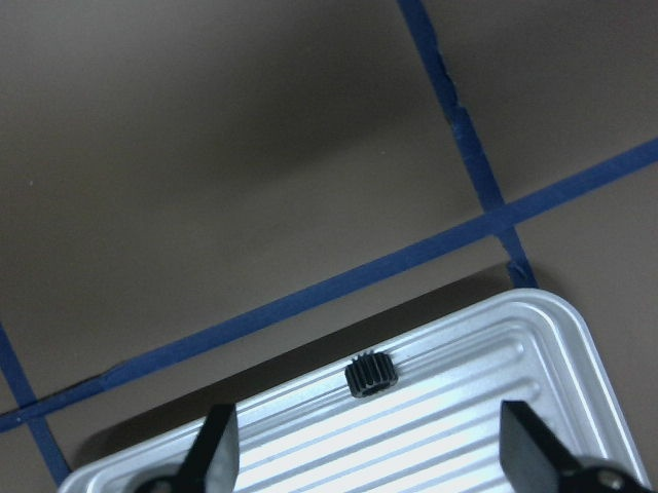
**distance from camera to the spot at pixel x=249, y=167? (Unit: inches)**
~8.7 inches

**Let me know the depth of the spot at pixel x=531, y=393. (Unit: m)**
~0.220 metres

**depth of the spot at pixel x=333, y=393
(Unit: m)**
~0.223 metres

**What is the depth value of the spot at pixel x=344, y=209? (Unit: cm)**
~22.0 centimetres

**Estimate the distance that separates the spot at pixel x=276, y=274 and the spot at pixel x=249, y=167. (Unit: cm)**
~5.1 centimetres

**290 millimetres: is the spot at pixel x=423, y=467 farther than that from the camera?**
No

